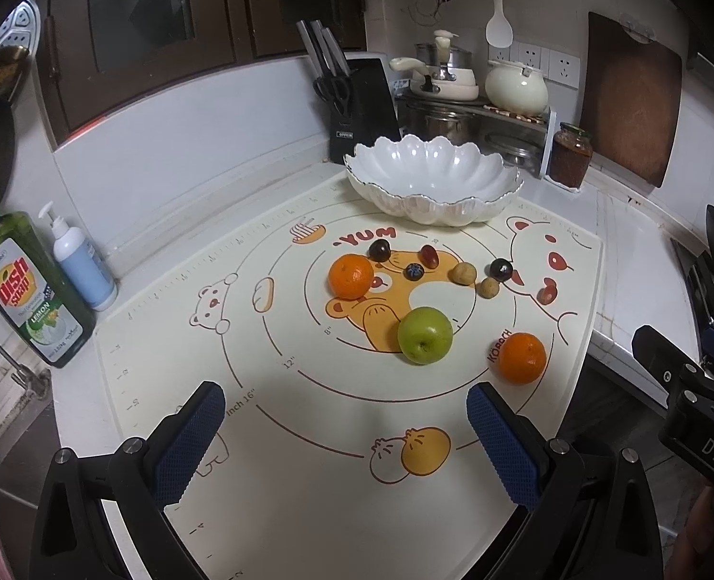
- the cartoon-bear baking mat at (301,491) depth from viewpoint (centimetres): 18
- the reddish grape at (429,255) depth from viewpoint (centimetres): 34
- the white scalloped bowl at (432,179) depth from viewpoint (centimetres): 51
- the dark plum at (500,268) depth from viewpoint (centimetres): 31
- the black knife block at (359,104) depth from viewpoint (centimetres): 48
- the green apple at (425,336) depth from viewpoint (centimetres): 23
